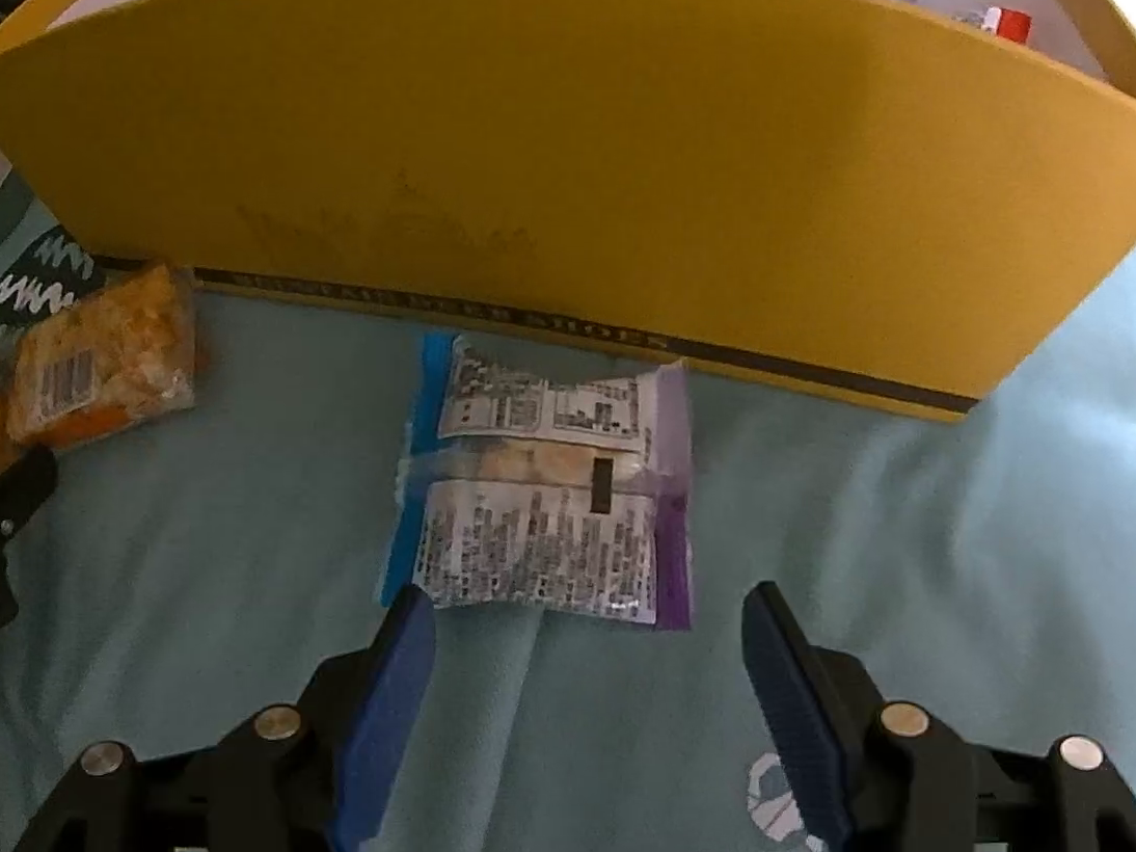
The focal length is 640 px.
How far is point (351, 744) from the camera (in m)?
0.072
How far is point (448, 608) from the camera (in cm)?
15.3
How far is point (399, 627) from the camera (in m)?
0.098
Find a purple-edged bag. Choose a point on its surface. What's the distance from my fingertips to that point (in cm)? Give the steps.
Where the fingertips would meet: pixel (597, 611), depth ≈ 12.9 cm
Purple-edged bag: pixel (534, 489), depth ≈ 14.6 cm
Forward = object depth − fingertip depth = 14.6 − 12.9 = 1.7 cm
Right of the fingertips ≈ -1.4 cm
Down from the fingertips ≈ -2.4 cm
Distance = √(forward² + right² + down²) = √(1.7² + (-1.4)² + (-2.4)²) = 3.3 cm
